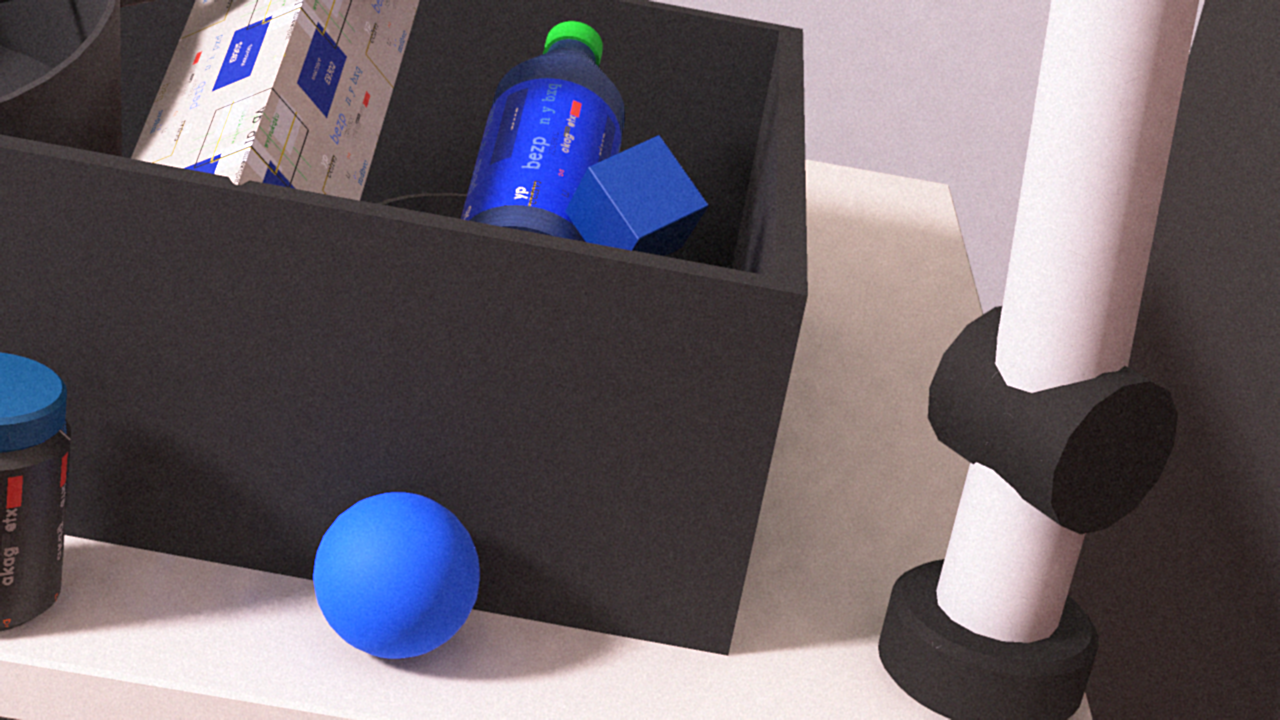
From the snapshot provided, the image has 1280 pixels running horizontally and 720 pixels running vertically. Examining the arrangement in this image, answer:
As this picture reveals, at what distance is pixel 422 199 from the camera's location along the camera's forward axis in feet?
3.758

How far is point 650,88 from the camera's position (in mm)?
1210

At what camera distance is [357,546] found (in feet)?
2.726

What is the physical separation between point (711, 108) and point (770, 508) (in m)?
0.279

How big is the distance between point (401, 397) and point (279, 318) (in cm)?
5.9

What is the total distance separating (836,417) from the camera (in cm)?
114.6

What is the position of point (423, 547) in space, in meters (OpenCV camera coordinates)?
(-0.085, 0.073, 0.831)

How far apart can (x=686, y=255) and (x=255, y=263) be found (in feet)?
1.446

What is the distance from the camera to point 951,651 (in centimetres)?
88.1

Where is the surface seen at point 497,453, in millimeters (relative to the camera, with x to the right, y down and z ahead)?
(-59, 39, 877)

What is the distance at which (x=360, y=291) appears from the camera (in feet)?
2.792

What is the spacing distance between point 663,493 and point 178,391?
0.671ft

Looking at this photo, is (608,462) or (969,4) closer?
(608,462)

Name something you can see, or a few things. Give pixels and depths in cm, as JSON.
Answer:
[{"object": "cube", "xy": [637, 201], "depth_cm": 94.1}]

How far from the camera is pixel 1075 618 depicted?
3.012 feet

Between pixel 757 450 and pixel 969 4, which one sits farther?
pixel 969 4

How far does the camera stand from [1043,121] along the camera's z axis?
2.637 ft
